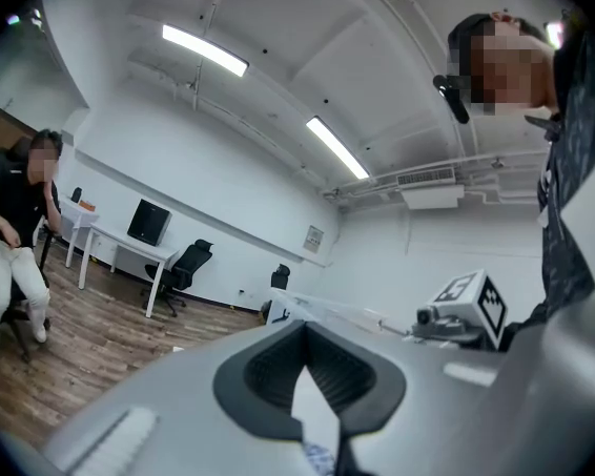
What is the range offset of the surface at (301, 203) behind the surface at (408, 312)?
approx. 1.34 meters
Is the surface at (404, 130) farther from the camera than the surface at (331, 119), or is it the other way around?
the surface at (331, 119)
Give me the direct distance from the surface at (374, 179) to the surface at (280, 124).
approx. 1.97 meters
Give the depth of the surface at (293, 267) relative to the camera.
approx. 3.44 meters
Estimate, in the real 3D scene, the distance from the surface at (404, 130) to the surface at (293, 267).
approx. 3.17 meters
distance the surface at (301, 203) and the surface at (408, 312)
approx. 2.92 meters
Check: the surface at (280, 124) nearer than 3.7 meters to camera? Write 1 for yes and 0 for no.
1
